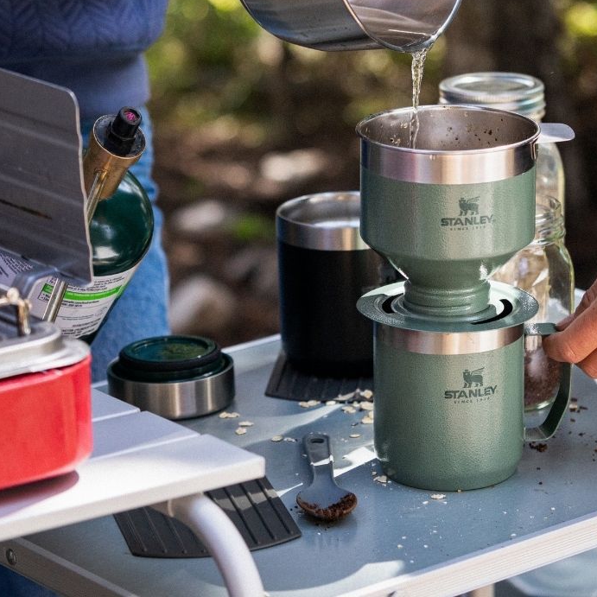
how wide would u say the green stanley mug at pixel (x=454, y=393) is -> It's about 10.8 centimeters across.
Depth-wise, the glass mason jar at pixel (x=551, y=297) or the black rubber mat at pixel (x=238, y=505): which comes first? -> It's the black rubber mat.
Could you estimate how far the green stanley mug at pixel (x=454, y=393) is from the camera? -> I'd estimate 111.7 centimeters.
